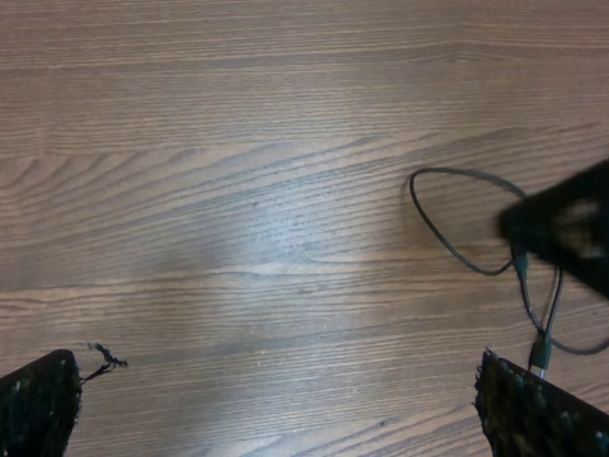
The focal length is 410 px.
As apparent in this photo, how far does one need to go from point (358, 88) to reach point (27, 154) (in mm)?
337

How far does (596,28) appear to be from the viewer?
502 millimetres

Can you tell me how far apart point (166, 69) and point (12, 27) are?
15.4cm

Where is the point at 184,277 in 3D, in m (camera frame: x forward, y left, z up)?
(0.390, 0.115, -0.047)

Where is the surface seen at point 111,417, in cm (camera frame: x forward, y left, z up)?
(36.6, 17.7, -17.2)

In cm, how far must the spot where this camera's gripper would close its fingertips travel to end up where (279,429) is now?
33.6

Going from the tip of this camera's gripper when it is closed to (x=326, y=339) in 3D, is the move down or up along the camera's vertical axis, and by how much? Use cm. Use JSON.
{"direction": "down", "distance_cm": 7.5}

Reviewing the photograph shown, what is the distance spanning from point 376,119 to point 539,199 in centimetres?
24.2

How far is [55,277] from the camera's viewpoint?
1.214ft

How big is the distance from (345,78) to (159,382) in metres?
0.358

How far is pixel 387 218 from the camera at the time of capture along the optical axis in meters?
0.432

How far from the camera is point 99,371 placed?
14.50 inches

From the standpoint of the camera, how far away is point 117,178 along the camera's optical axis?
1.277 feet

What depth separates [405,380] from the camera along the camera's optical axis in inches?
16.42

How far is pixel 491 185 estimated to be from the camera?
0.456 metres

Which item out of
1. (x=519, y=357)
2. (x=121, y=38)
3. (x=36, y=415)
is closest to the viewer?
(x=36, y=415)

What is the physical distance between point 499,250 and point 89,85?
454 millimetres

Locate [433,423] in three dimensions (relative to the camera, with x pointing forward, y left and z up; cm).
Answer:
(41.7, -12.8, -19.5)

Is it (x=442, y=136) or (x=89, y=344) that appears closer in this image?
(x=89, y=344)

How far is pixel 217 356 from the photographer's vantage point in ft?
1.273

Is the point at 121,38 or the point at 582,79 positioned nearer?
the point at 121,38

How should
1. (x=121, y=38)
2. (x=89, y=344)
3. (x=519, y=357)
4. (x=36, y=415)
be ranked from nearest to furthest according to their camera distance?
(x=36, y=415) → (x=89, y=344) → (x=121, y=38) → (x=519, y=357)

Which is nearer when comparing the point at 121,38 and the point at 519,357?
the point at 121,38

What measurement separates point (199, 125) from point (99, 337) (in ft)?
0.735

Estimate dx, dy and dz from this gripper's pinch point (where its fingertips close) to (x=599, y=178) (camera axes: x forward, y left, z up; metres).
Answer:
(0.098, -0.140, 0.057)

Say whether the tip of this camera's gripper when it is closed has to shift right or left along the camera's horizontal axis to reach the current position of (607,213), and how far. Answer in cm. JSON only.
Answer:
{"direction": "right", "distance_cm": 14.2}

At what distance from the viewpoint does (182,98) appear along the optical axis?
0.409 meters
